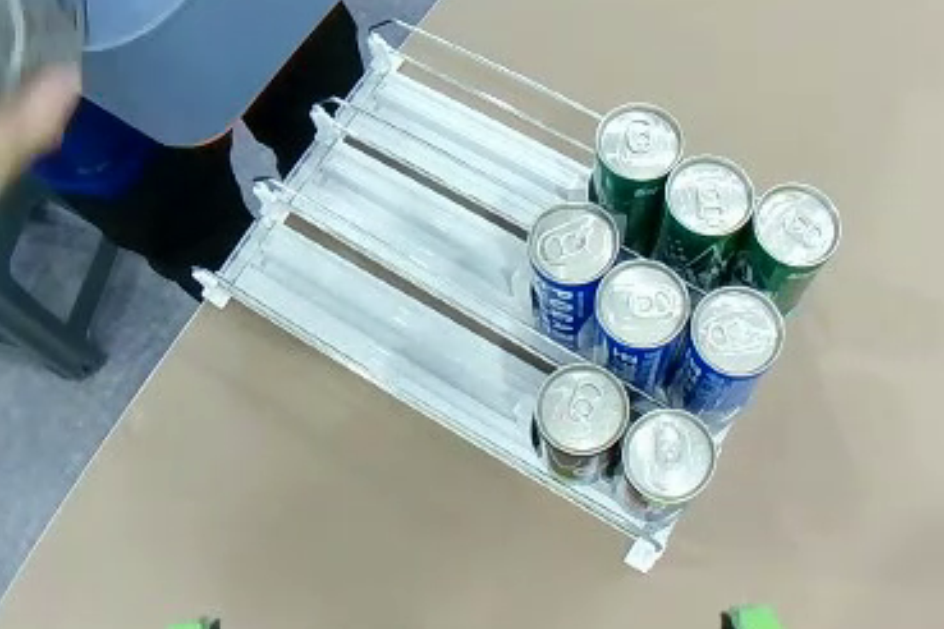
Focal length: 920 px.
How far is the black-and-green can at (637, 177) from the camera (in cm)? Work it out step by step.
True size ~ 4.2 cm
Edges: (594, 165), (663, 185)
Apparent size = sqrt((663 - 594)**2 + (185 - 165)**2) = 72 px
Distance = focal length * true size / apparent size = 920 * 4.2 / 72 = 53.7 cm
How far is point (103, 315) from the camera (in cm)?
166.3
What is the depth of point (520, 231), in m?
0.66
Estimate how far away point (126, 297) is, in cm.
166.8
